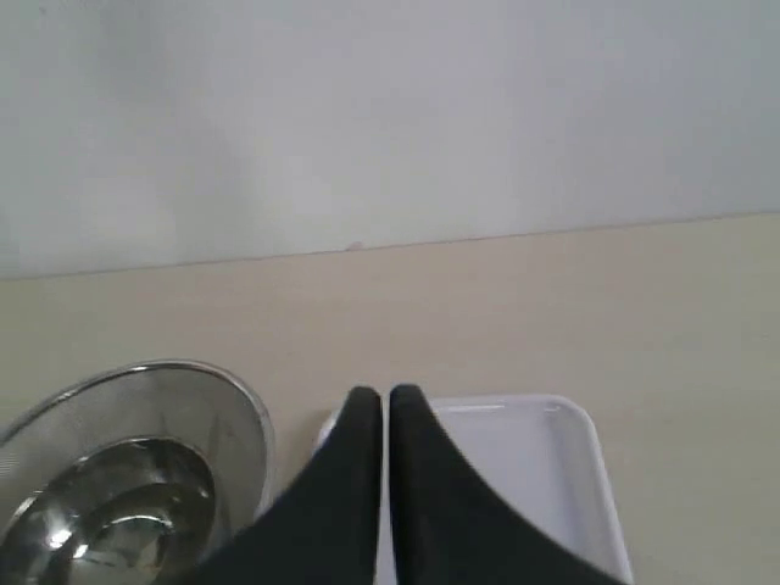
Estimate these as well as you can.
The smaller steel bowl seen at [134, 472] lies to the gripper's left.
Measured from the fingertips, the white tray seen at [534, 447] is 13.4 in away.
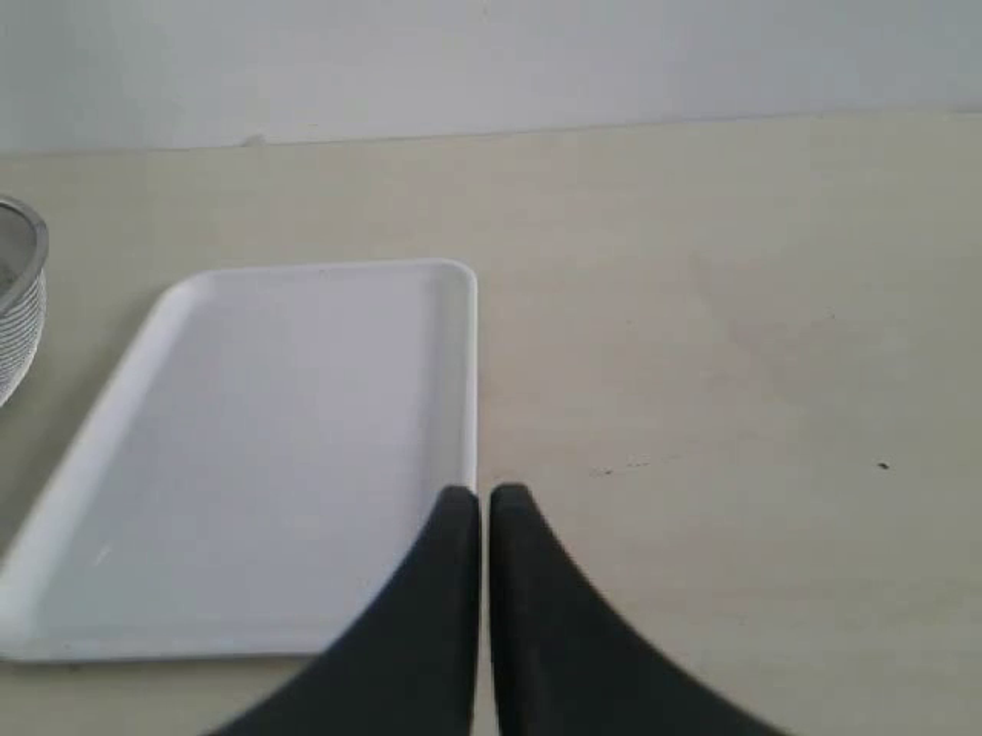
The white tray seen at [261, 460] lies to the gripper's left.
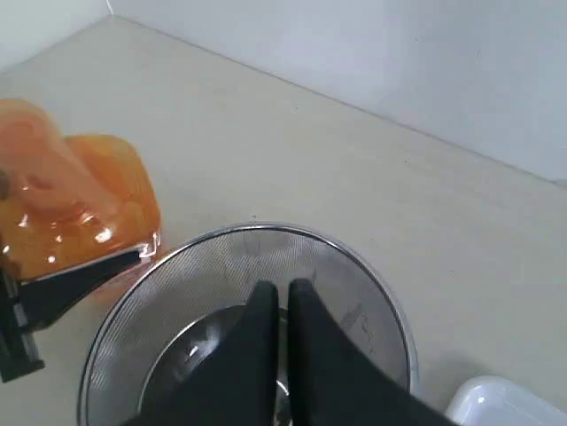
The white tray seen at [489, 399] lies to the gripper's right.
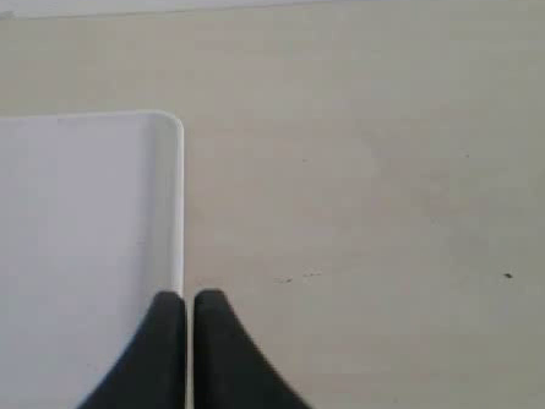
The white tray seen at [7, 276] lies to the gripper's left.
